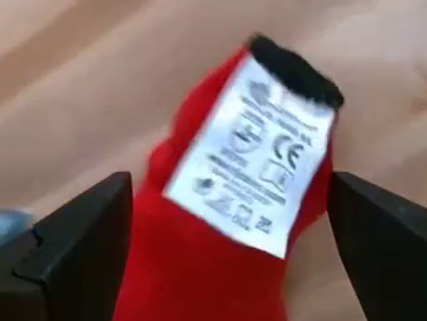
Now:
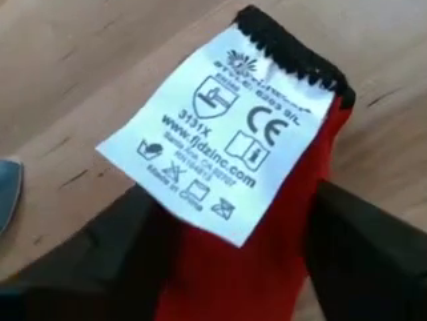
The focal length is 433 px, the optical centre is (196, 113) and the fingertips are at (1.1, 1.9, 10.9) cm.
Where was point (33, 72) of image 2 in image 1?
[49, 143]
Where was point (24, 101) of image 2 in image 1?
[40, 165]
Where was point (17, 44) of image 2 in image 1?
[36, 120]
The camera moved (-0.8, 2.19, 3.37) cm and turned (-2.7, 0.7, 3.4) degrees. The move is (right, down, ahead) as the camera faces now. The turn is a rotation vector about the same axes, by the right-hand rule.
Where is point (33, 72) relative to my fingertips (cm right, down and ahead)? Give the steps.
In image 1: (49, 143)
Lens distortion: small
Without the rotation = (49, 143) rotated by (2.7, -0.7, -3.4) degrees = (45, 131)
Shift in y = 131 - 72 = 59 px
Pixels from centre = 131 - 113 = 18 px
Depth = (focal length * move down - pixels from centre * move ahead) / shift = (433 * 2.19 - 18 * 3.37) / 59 = (948.27 - 60.66) / 59 = 887.61 / 59 = 15.0 cm
Right of the camera = (x - centre x) * depth / focal length = (33 - 196) * 15.0 / 433 = -5.6 cm
Down from the camera = (y - centre y) * depth / focal length = (72 - 113) * 15.0 / 433 = -1.4 cm
Offset = (right, down, depth) - fingertips = (-5.6, -1.4, 15.0) - (1.1, 1.9, 10.9) = (-6.7, -3.3, 4.1) cm
Between the fingers? no
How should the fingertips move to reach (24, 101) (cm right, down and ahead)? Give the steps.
In image 1: (40, 165)
Lens distortion: small
Without the rotation = (40, 165) rotated by (2.7, -0.7, -3.4) degrees = (38, 154)
Shift in y = 154 - 101 = 53 px
Pixels from centre = 154 - 113 = 41 px
Depth = (focal length * move down - pixels from centre * move ahead) / shift = (433 * 2.19 - 41 * 3.37) / 53 = (948.27 - 138.17) / 53 = 810.1 / 53 = 15.3 cm
Right of the camera = (x - centre x) * depth / focal length = (24 - 196) * 15.3 / 433 = -6.1 cm
Down from the camera = (y - centre y) * depth / focal length = (101 - 113) * 15.3 / 433 = -0.4 cm
Offset = (right, down, depth) - fingertips = (-6.1, -0.4, 15.3) - (1.1, 1.9, 10.9) = (-7.2, -2.3, 4.4) cm
Between the fingers? no
